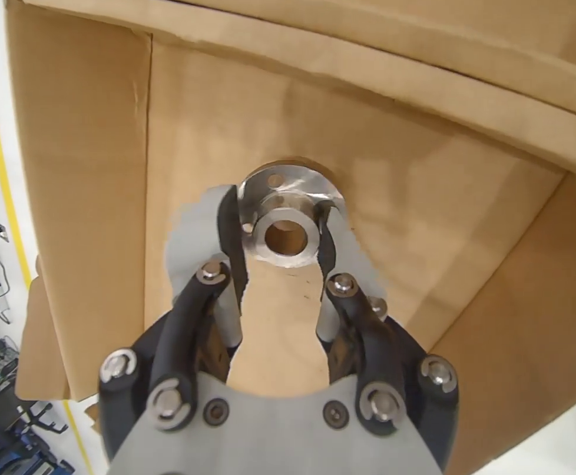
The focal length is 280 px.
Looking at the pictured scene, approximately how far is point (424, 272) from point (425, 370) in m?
0.08

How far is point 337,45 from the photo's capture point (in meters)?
0.06

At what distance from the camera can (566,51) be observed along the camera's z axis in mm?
92

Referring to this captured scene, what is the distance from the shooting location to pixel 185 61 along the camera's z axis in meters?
0.14

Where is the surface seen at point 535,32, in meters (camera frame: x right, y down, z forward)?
(0.090, -0.074, 0.093)

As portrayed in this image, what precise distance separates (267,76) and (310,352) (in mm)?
170

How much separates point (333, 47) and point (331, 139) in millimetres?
71

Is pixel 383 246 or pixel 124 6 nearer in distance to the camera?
pixel 124 6

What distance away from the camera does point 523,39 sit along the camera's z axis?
0.10 metres

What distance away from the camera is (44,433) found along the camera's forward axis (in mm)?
2629

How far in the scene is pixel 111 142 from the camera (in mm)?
149

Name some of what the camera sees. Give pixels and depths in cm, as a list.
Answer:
- silver metal flange (291, 185): 12.5 cm

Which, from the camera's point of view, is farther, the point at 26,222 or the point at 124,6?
the point at 26,222

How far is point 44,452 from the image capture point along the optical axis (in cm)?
275.8

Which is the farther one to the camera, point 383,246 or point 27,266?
point 27,266

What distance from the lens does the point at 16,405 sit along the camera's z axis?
7.976 ft

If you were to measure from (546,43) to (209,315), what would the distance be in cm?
14.9

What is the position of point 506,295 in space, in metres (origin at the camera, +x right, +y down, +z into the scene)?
(0.094, 0.025, 0.123)
